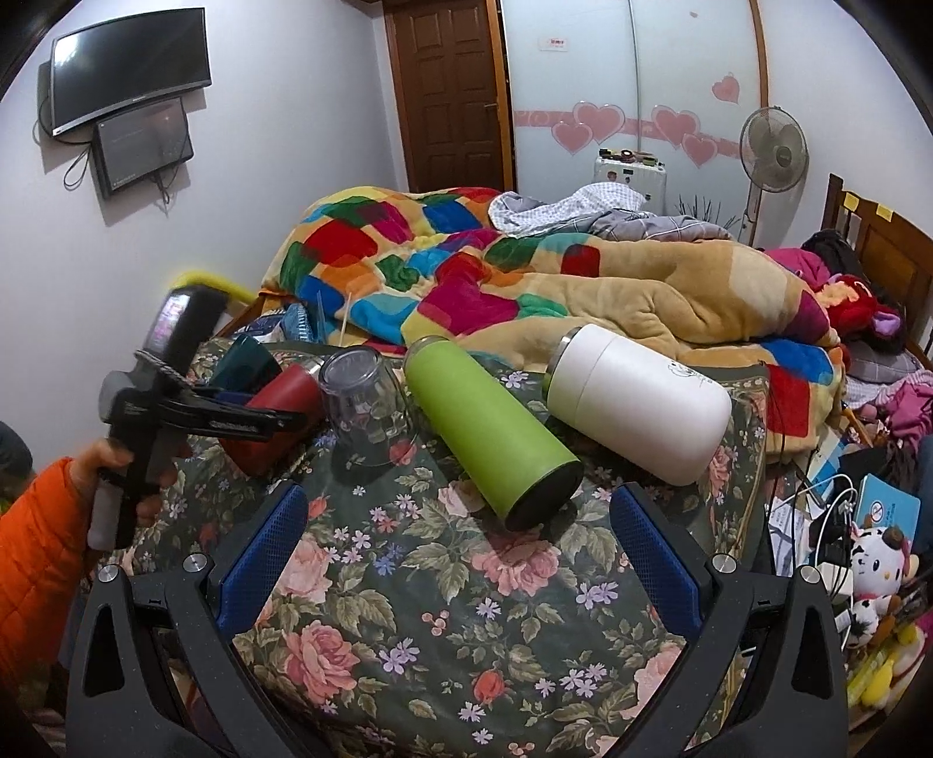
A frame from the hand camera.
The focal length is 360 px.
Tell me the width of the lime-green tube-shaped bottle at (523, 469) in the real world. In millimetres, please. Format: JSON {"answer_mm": 59}
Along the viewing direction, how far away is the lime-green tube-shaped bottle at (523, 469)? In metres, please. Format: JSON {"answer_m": 0.210}
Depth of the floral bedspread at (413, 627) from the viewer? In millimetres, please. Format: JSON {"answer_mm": 199}
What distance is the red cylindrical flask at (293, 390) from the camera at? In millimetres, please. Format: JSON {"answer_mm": 306}
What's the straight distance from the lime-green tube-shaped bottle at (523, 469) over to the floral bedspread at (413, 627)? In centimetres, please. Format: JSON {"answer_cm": 13.0}
